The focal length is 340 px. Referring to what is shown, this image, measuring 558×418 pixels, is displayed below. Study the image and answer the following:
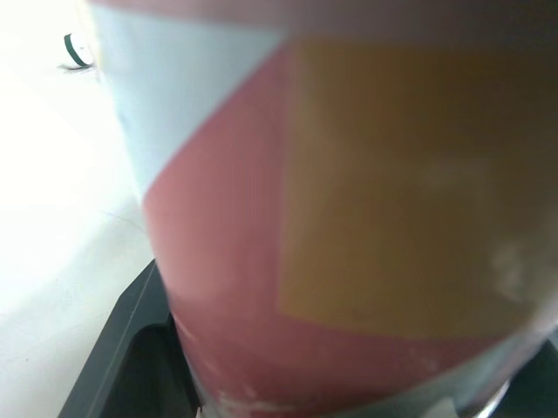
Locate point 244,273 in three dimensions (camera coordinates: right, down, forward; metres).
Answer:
(-0.007, 0.012, 0.065)

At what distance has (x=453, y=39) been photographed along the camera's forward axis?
0.182 feet

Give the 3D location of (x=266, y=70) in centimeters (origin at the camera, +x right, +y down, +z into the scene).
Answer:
(-0.3, -2.5, 6.2)

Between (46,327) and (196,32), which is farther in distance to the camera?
(46,327)

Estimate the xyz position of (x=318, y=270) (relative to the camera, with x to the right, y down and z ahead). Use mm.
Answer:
(7, 11, 61)

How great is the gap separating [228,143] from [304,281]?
2.9cm

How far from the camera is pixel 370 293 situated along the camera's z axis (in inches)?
2.38

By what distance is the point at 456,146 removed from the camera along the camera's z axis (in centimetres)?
5.7

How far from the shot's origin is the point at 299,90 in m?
0.059

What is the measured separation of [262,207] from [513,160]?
4.6 centimetres

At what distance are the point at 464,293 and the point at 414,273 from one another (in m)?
0.012

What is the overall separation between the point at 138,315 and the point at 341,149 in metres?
0.049

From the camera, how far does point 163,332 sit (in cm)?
6.6

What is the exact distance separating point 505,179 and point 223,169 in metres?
0.052

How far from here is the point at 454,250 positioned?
6.1cm

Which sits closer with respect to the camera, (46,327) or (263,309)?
(263,309)

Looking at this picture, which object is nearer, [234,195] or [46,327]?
[234,195]

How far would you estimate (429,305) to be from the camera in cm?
6.2

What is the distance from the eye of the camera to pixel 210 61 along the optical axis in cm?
6.7

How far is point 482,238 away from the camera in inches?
2.50
